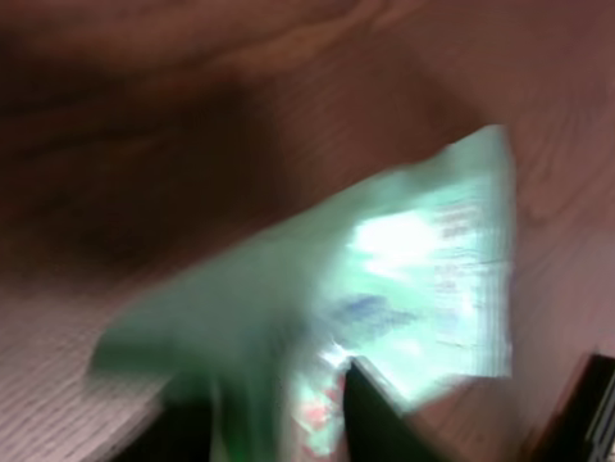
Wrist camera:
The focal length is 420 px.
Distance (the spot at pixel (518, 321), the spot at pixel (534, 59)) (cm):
22.8
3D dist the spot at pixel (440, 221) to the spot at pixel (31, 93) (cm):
23.7
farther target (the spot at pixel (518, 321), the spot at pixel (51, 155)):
spot at pixel (518, 321)
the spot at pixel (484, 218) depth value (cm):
31.8
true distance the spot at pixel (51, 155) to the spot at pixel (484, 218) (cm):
28.3
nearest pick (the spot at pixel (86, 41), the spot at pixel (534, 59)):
spot at pixel (86, 41)
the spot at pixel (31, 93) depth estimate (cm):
14.0
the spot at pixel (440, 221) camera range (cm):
28.1
